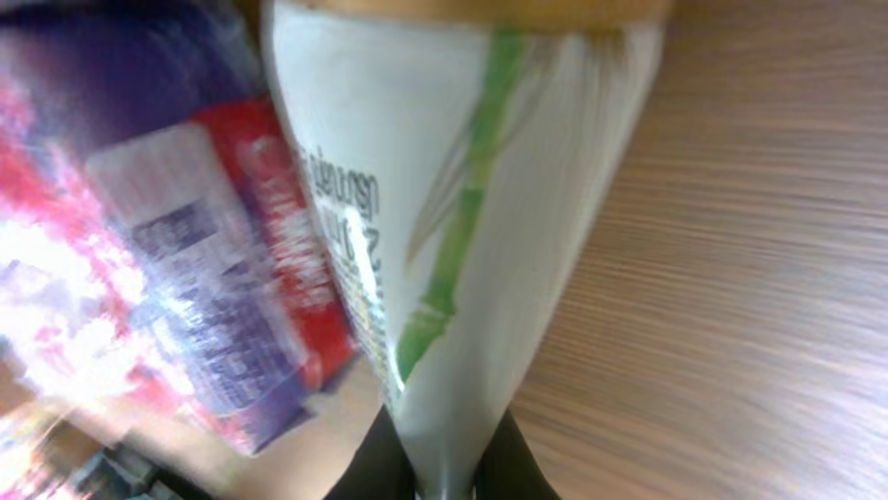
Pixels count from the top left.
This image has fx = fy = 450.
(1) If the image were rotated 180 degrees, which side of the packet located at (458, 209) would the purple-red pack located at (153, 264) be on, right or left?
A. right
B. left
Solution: A.
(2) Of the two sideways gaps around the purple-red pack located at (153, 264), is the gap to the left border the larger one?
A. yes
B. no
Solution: B.
